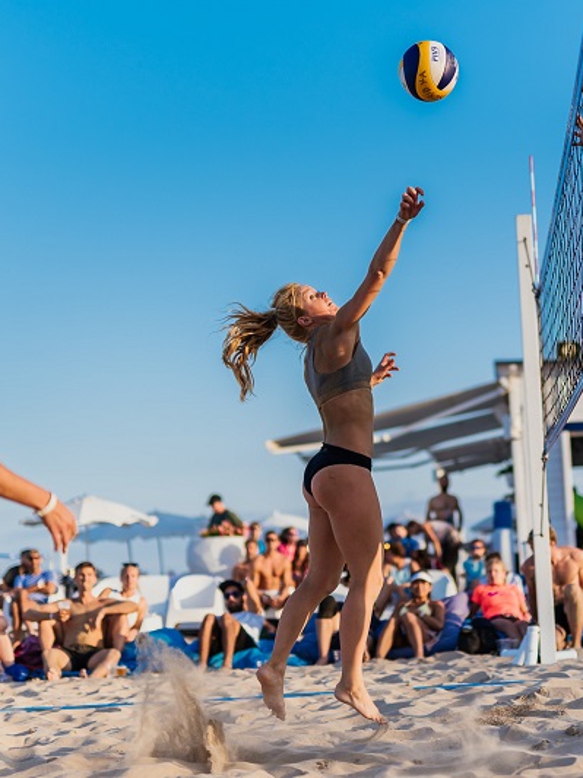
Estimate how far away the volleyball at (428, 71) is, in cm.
520.7
